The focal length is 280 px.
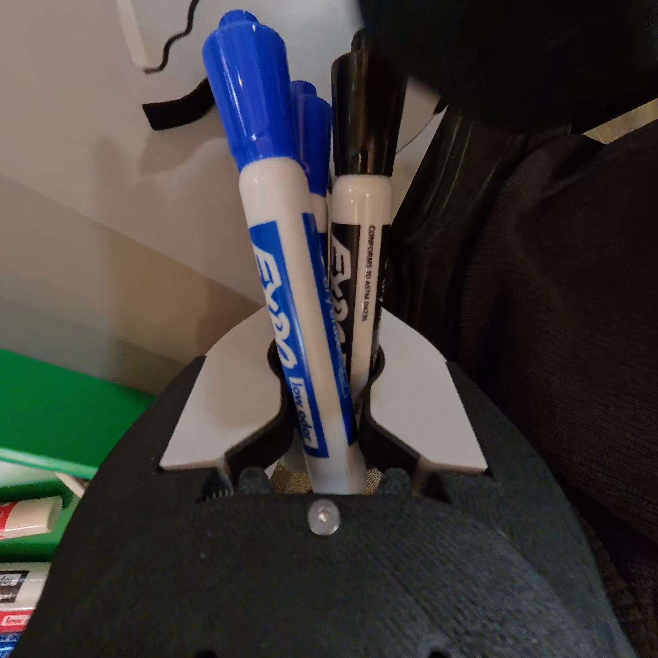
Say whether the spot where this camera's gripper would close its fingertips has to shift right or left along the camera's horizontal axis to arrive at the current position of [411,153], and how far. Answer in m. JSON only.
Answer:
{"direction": "right", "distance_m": 0.069}

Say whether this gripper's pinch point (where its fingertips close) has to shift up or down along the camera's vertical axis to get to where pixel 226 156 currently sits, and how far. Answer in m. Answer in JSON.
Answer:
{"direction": "up", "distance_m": 0.104}

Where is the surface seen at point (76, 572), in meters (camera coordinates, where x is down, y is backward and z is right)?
(0.041, -0.046, -0.042)

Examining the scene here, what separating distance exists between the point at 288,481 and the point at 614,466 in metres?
0.25

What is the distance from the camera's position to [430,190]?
0.32 metres

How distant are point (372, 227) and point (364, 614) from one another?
0.08 metres

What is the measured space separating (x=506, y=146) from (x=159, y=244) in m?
0.38

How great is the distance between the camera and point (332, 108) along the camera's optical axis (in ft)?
0.23

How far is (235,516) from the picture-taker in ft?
0.16

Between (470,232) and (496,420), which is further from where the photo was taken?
(470,232)

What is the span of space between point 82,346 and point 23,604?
0.15 metres

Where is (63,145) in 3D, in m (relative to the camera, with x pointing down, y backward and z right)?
(-0.101, -0.151, -0.145)

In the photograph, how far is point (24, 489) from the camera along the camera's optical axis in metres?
0.17

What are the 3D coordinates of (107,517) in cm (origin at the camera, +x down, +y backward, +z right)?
(3.6, -5.3, -4.3)

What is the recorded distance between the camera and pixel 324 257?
8.7cm

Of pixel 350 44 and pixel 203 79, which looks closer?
pixel 203 79

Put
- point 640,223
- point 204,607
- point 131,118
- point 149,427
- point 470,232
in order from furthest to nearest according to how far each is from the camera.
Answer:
point 470,232
point 640,223
point 131,118
point 149,427
point 204,607

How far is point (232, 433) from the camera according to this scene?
6.9 cm

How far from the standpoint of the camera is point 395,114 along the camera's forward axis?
6.6 centimetres

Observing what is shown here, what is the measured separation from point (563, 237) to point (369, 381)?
0.28 meters

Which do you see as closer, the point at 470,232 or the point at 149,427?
the point at 149,427

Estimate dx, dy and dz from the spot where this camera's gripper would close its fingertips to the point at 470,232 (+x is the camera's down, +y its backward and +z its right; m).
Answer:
(-0.102, -0.171, 0.163)

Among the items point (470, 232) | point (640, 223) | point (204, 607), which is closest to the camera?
point (204, 607)

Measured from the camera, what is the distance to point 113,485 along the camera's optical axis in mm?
58

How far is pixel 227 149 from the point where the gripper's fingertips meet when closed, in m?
0.13

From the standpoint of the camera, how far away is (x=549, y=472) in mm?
62

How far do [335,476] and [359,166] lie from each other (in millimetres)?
86
